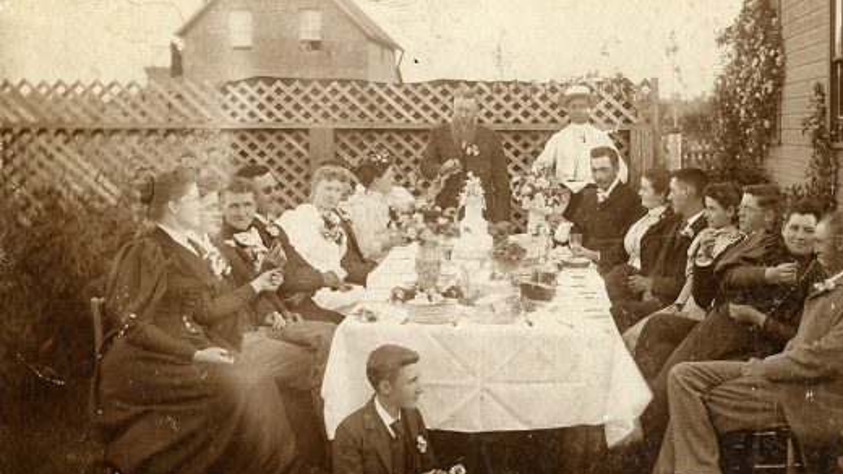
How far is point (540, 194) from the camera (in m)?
4.629
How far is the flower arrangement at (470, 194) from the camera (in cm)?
437.5
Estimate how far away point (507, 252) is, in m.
4.000
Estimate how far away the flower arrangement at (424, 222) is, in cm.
394.7
